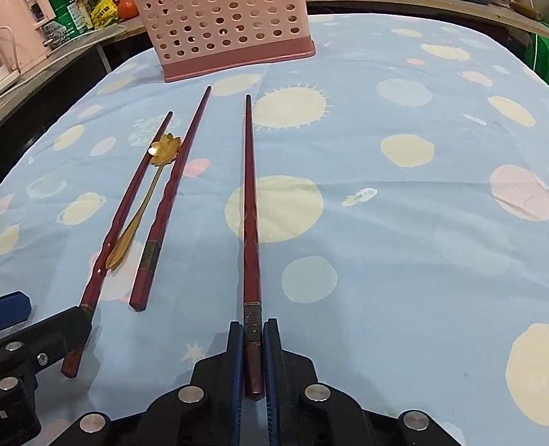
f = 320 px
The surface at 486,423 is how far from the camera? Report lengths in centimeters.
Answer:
It's roughly 8.2 cm from the lens.
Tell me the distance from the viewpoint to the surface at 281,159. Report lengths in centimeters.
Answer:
Estimated at 19.9 cm.
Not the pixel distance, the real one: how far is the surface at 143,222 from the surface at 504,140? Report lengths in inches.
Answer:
Looks like 10.0 in.
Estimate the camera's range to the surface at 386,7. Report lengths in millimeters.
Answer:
Roughly 501 mm.
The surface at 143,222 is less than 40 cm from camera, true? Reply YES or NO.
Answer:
YES
